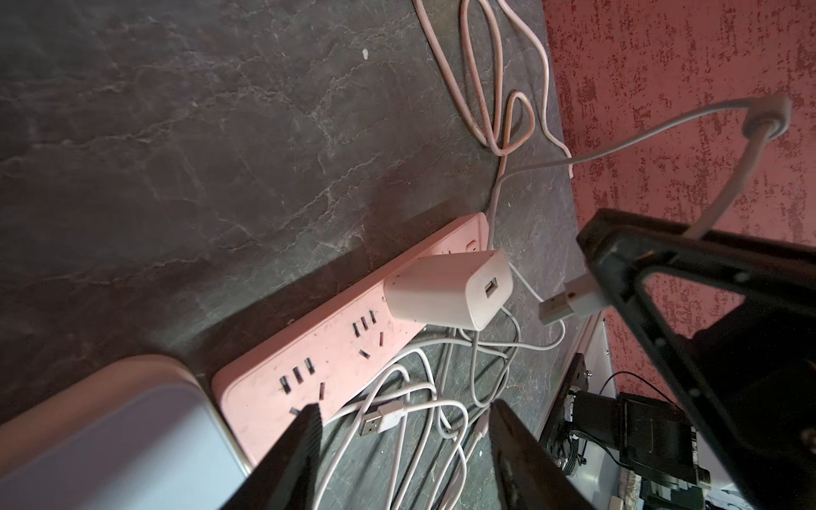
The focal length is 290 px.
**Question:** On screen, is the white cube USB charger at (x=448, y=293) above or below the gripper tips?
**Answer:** above

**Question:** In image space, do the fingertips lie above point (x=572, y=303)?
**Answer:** no

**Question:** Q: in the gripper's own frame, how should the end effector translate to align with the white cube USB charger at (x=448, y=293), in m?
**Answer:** 0.021 metres right; 0.010 metres up

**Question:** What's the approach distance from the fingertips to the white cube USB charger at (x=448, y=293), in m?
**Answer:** 0.052 metres

